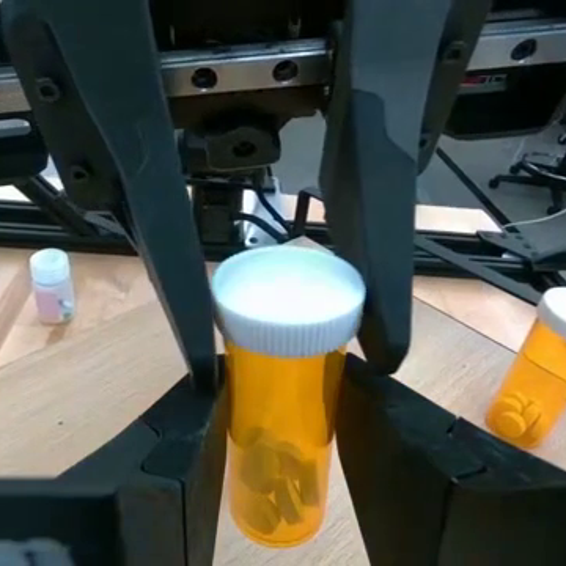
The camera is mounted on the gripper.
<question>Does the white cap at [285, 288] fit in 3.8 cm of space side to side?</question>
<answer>yes</answer>
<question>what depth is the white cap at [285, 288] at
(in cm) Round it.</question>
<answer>9 cm</answer>
